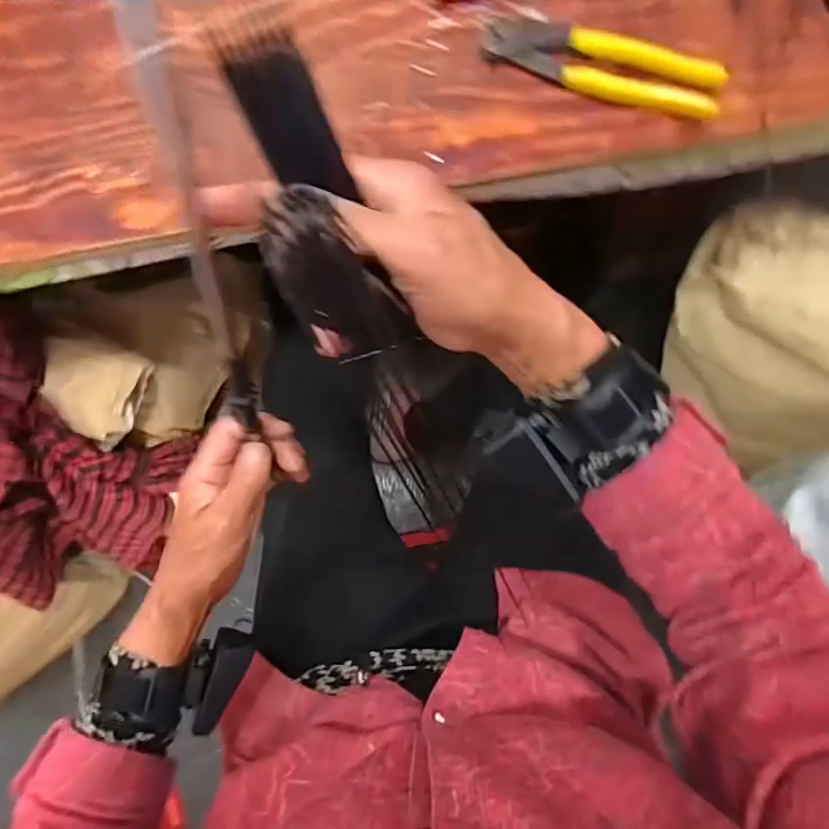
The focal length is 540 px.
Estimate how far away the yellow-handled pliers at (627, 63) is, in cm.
36.9
